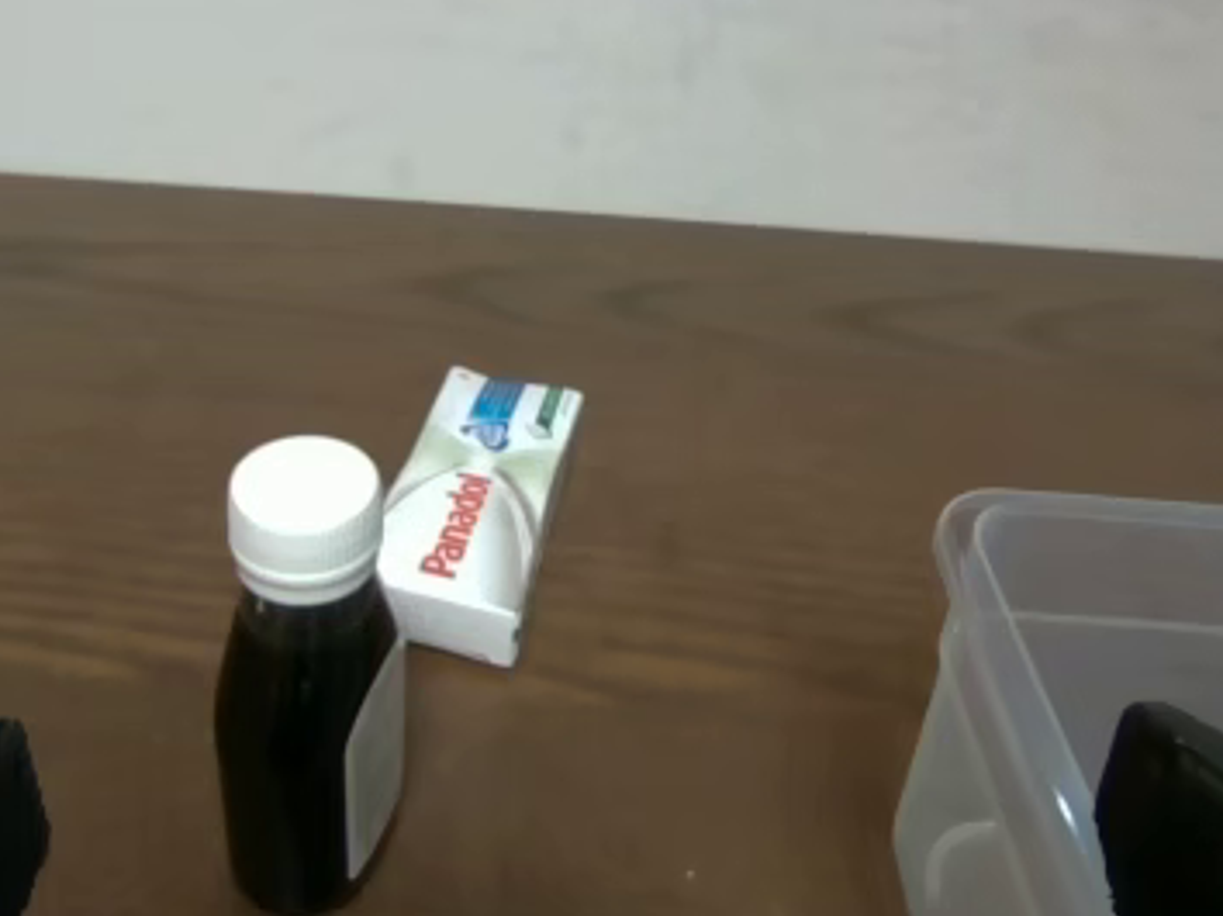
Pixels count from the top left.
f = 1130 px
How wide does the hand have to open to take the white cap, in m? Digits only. 0.029
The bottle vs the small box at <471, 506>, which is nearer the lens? bottle
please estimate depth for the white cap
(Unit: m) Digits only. 0.220
